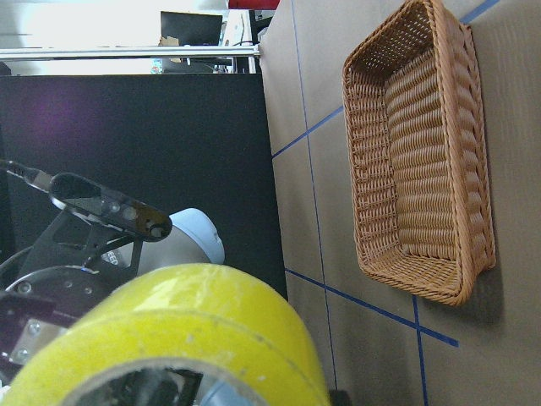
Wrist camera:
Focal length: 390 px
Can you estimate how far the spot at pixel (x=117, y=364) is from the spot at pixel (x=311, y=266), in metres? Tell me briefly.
1.03 meters
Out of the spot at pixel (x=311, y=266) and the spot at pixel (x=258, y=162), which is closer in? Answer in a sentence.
The spot at pixel (x=311, y=266) is the nearer one.
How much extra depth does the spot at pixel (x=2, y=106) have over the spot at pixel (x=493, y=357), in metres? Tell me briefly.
Approximately 0.78 meters.
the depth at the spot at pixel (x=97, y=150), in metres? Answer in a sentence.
It's 1.31 meters away.
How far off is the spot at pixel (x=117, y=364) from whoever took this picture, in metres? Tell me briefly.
Estimated at 0.09 meters.
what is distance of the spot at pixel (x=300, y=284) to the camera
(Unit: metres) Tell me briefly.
About 1.24 meters.
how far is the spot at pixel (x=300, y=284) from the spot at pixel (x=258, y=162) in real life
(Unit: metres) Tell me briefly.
About 0.47 meters.
